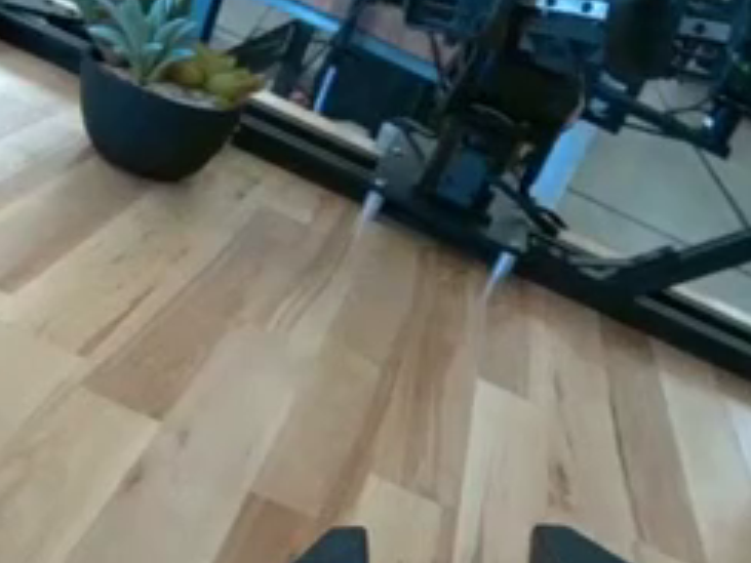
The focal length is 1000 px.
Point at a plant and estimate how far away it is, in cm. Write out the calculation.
Position in the image: (140, 35)
Opposite edges: (105, 55), (173, 2)
Apparent size = √((173 - 105)² + (55 - 2)²) = 86 px
Actual size ≈ 5.1 cm
Distance from the camera = focal length · actual size / apparent size = 1000 · 5.1 / 86 = 59.3 cm
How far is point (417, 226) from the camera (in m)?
0.754
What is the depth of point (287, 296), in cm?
56.6
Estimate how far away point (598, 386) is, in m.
0.640
